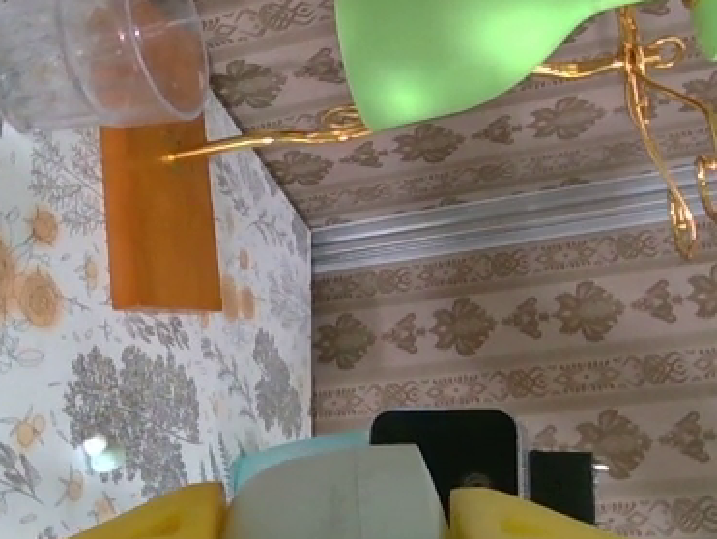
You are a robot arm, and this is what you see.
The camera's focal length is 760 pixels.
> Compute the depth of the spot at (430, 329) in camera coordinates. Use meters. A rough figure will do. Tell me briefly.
0.85 meters or so.
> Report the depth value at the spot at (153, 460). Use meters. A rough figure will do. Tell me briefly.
Its depth is about 0.46 meters.
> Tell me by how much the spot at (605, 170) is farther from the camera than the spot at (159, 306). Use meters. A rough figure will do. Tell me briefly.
Approximately 0.35 meters.
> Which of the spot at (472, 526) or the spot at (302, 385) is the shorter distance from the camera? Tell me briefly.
The spot at (472, 526) is nearer the lens.
